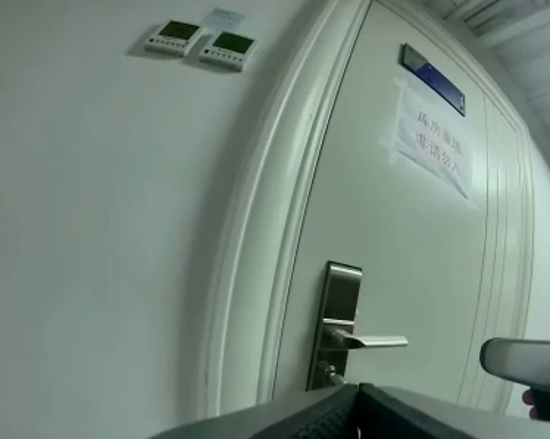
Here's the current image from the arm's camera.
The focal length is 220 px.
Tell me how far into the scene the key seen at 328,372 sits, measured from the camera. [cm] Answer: Around 31.2 centimetres
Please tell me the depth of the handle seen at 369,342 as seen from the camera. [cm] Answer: Around 28.2 centimetres
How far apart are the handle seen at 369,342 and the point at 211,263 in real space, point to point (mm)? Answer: Around 270 millimetres
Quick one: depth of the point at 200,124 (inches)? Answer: Around 14.7 inches
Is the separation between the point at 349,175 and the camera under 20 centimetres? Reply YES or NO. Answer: NO
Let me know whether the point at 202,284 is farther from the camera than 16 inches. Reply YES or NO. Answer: NO
